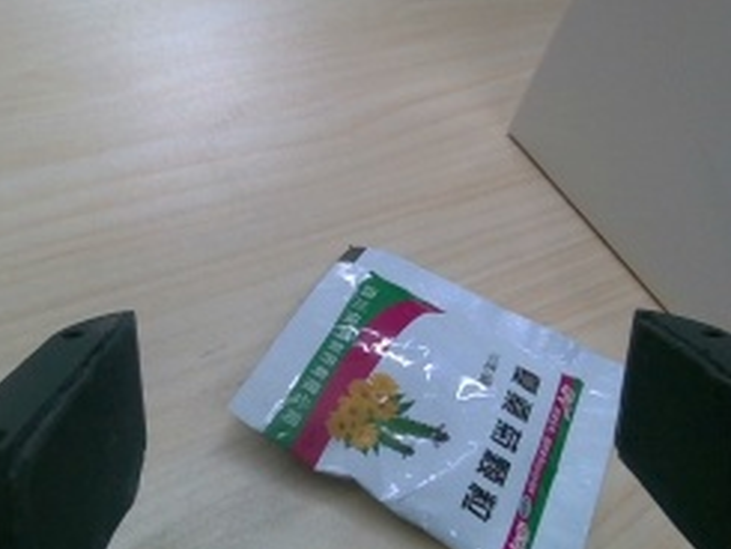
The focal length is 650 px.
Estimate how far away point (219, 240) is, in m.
0.19
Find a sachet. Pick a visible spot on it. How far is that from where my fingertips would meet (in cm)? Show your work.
Where the fingertips would meet: pixel (371, 350), depth ≈ 11.4 cm
Sachet: pixel (437, 425), depth ≈ 15.4 cm
Forward = object depth − fingertip depth = 15.4 − 11.4 = 4.0 cm
Right of the fingertips ≈ 1.9 cm
Down from the fingertips ≈ 2.0 cm
Total distance = √(forward² + right² + down²) = √(4.0² + 1.9² + 2.0²) = 4.9 cm
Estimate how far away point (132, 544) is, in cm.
13.7
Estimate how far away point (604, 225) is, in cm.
20.5
